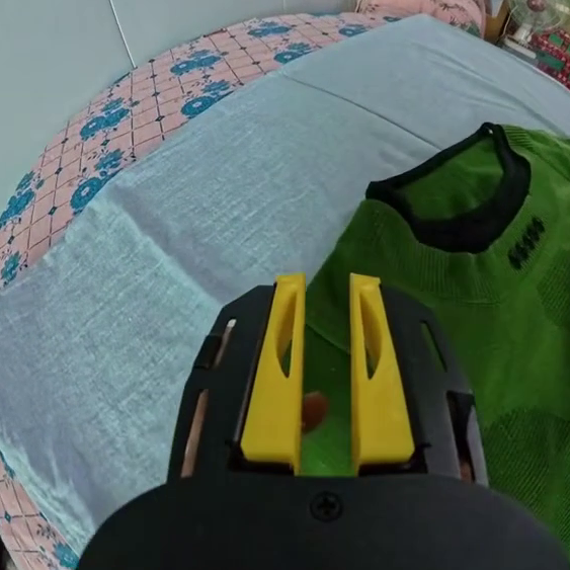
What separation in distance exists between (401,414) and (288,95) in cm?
34.8

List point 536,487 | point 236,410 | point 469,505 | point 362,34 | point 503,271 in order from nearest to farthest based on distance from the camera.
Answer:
point 469,505 < point 236,410 < point 536,487 < point 503,271 < point 362,34

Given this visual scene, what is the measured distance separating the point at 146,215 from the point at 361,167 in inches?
7.88

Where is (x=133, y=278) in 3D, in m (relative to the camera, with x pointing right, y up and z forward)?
(-0.123, 0.005, 0.216)

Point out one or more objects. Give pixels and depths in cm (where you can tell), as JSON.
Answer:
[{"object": "fan", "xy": [535, 2]}, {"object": "green long sleeve", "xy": [545, 316], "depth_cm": 17.1}, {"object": "pink patterned cover", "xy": [89, 144], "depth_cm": 30.8}, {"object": "grey sheet", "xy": [190, 226], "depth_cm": 23.0}]

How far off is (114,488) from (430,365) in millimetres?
222

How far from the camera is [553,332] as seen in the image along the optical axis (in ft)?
0.54

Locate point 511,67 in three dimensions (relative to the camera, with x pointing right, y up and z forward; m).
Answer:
(0.435, 0.442, 0.348)

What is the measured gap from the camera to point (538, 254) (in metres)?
0.19

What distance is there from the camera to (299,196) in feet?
0.77

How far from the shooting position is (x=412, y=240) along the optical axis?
20.2cm

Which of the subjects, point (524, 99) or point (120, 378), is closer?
point (120, 378)

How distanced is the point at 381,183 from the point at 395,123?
109mm

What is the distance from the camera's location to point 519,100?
296 millimetres

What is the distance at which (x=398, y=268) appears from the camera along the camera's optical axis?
7.70 inches

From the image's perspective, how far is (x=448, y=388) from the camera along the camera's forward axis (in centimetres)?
6.9

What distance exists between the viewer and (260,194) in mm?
239

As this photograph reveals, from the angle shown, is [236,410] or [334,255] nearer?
[236,410]
